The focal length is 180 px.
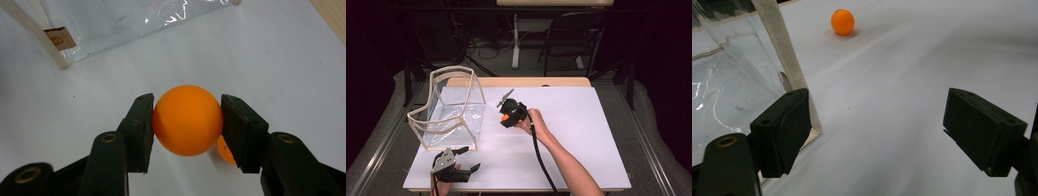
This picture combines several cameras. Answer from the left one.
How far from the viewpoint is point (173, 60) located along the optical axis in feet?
0.714

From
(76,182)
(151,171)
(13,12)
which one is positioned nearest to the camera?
(76,182)

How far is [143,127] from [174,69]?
151 mm

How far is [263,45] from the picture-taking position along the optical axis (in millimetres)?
234

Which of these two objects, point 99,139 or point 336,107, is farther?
point 336,107

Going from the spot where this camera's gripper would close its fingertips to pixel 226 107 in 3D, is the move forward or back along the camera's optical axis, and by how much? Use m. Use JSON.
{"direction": "back", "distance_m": 0.024}

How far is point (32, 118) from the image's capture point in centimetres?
18.7

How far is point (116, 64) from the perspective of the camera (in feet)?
0.690

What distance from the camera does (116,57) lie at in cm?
21.3

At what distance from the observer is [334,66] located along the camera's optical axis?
23.4 cm

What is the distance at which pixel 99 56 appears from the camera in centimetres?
21.2

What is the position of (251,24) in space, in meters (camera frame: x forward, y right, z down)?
(0.241, 0.108, -0.100)

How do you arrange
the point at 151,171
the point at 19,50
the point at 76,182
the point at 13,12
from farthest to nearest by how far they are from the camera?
1. the point at 19,50
2. the point at 151,171
3. the point at 13,12
4. the point at 76,182

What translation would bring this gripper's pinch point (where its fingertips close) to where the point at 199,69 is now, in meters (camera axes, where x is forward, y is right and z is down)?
(0.105, 0.024, -0.041)

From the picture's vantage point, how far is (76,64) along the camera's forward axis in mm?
207

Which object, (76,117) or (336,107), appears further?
(336,107)

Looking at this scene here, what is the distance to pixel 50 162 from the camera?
0.583ft

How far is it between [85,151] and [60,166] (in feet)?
0.089

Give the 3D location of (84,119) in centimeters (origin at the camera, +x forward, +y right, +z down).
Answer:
(19.1, -9.5, 2.4)

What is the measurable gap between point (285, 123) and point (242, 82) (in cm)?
7.0

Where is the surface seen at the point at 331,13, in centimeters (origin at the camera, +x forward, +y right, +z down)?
(28.5, 25.6, -13.6)

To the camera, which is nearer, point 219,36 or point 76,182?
point 76,182

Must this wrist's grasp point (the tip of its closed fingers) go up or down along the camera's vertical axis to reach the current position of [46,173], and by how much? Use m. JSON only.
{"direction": "down", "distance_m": 0.017}

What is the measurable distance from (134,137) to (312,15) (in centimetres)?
31.4

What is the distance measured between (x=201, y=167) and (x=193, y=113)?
13.0 centimetres

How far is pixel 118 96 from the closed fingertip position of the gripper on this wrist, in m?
0.113

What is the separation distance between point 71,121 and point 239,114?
0.179 m
